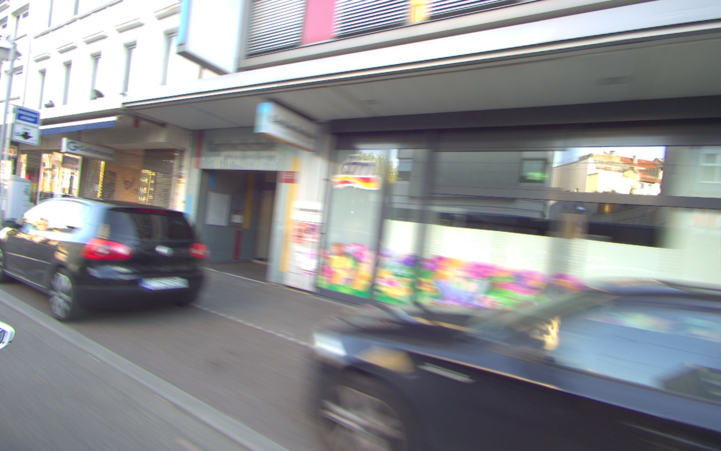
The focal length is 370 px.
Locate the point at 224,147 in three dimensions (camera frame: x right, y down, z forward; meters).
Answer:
(-3.39, -2.09, 9.12)

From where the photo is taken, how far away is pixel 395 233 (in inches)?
266

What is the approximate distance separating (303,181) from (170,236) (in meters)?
3.24

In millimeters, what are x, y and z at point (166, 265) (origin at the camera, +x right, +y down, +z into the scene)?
(-2533, 366, 4790)

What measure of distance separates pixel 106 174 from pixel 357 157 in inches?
378

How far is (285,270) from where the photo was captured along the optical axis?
792 cm

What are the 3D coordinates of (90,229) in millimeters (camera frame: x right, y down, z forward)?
(-3227, -68, 4401)

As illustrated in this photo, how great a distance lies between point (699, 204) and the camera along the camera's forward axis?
4.54 metres

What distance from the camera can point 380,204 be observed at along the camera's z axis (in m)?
6.76

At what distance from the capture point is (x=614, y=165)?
612 cm

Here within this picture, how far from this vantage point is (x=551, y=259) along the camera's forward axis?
5.42m

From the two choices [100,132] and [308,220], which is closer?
[308,220]

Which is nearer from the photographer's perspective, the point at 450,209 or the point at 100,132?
the point at 450,209

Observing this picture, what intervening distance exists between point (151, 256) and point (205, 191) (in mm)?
5611

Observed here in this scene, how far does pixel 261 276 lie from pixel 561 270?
6715mm

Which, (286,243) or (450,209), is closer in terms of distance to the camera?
(286,243)

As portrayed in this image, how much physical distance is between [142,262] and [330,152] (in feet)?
13.4

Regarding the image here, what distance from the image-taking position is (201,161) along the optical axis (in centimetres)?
956

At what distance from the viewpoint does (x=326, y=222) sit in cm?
740

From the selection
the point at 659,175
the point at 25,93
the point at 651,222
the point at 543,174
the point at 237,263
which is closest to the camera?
the point at 659,175

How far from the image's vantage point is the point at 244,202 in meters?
10.9

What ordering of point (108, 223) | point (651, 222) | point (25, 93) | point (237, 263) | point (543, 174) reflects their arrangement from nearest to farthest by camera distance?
point (108, 223) < point (543, 174) < point (651, 222) < point (237, 263) < point (25, 93)

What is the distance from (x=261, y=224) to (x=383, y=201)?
20.6 feet
